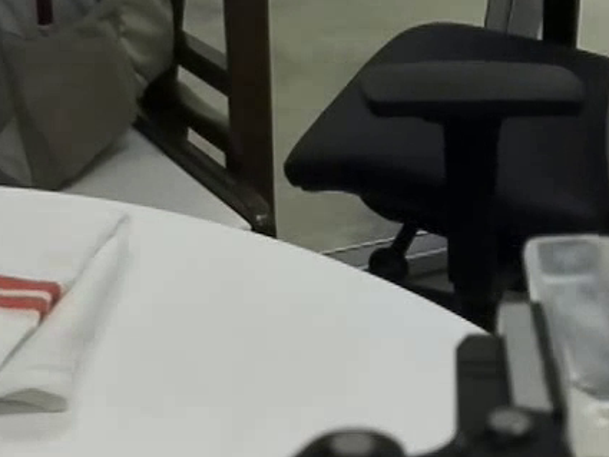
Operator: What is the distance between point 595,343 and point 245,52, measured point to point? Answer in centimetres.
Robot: 89 centimetres
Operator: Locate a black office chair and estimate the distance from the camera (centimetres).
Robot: 473,85, 109 centimetres
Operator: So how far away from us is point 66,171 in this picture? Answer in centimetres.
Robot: 108 centimetres
